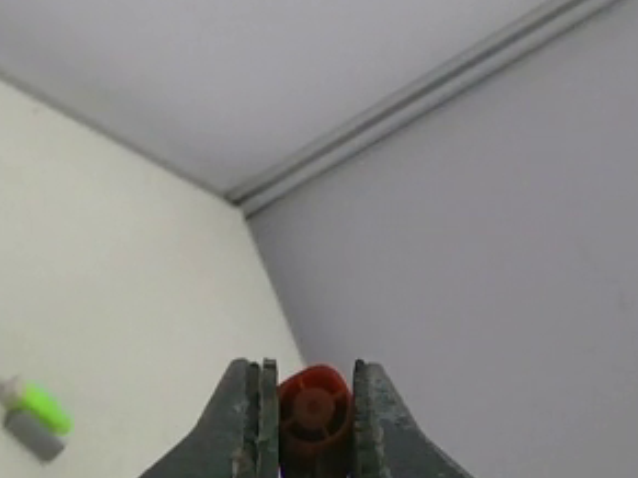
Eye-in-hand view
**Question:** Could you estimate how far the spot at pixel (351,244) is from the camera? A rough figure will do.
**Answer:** 872 mm

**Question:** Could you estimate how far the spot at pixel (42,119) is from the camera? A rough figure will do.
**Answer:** 610 mm

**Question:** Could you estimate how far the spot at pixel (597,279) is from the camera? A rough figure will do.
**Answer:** 765 mm

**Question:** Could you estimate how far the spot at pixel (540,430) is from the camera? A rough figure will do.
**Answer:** 755 mm

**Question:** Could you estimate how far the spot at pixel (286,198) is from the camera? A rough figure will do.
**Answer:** 914 mm

